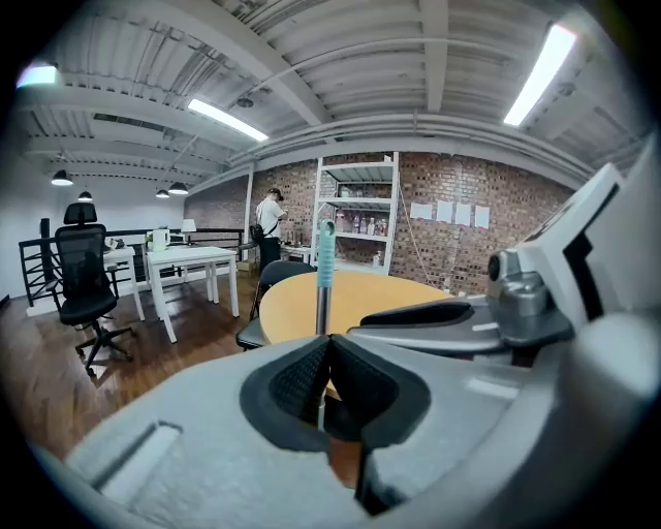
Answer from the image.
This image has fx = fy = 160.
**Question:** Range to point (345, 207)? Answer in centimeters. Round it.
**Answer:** Roughly 242 centimeters from the viewpoint.

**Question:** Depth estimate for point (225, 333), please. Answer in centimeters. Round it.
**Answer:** 133 centimeters, roughly.

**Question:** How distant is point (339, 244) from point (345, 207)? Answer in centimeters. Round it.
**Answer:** Looks like 62 centimeters.

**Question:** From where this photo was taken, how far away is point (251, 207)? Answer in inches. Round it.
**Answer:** Maybe 132 inches.

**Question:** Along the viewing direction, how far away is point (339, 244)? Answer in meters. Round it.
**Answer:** Looks like 2.62 meters.

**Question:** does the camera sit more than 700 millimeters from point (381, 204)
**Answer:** Yep

